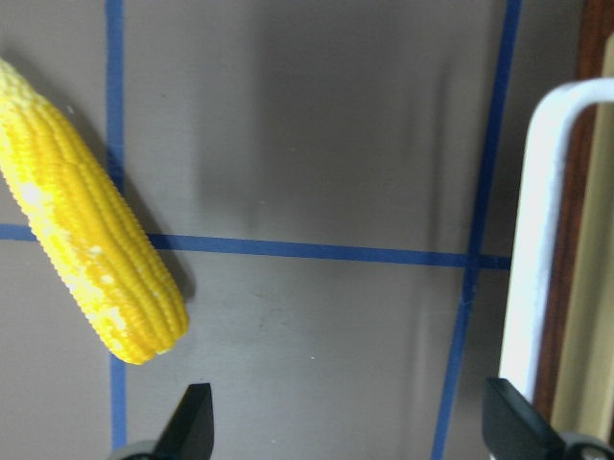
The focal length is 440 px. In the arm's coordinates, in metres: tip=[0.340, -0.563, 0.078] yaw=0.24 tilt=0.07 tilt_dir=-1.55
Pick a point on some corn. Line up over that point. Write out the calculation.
Corn: at (101, 253)
Where the gripper would land: (333, 284)
Error right in the image ≈ -0.128 m
Error up in the image ≈ 0.032 m
Image right, in the arm's axes = (cos(yaw), sin(yaw)) = (cos(0.24), sin(0.24)) = (0.971, 0.238)
Image up, in the arm's axes = (-sin(yaw), cos(yaw)) = (-0.238, 0.971)
Move = error right · image right + error up · image up = -0.128 · (0.971, 0.238) + 0.032 · (-0.238, 0.971) = (-0.132, 0.001) m
New position = tip + move = (0.340, -0.563) + (-0.132, 0.001) = (0.208, -0.562) m
Length of the move = √((-0.132)² + 0.001²) = 0.132 m
Lined up already (within 0.02 m)? 0.132 ≥ 0.02, so no
